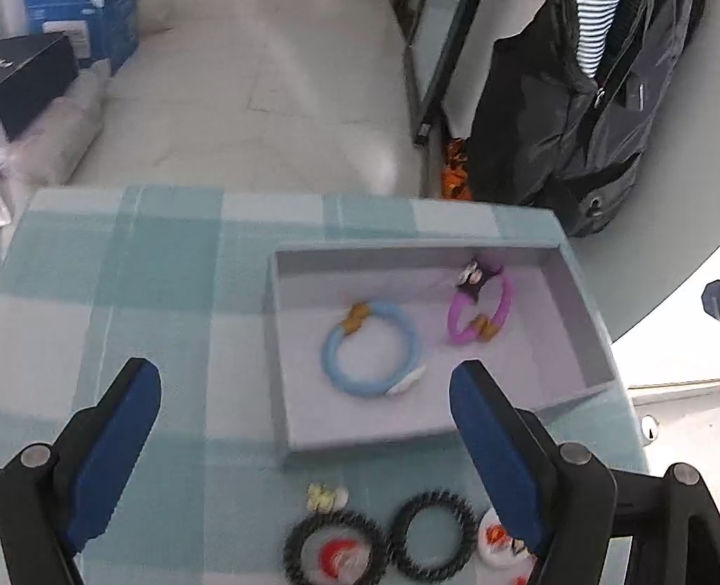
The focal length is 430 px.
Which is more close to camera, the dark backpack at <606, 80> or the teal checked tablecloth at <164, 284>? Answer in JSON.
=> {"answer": "teal checked tablecloth"}
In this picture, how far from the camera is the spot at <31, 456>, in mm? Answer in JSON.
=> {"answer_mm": 61}
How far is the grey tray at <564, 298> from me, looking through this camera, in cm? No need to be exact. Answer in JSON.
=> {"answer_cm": 25}
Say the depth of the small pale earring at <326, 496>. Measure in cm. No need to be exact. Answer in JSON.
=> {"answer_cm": 20}
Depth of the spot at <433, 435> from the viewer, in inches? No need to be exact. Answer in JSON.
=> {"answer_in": 7}
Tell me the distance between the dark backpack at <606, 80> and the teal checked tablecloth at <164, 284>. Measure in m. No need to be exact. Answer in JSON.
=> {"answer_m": 0.45}
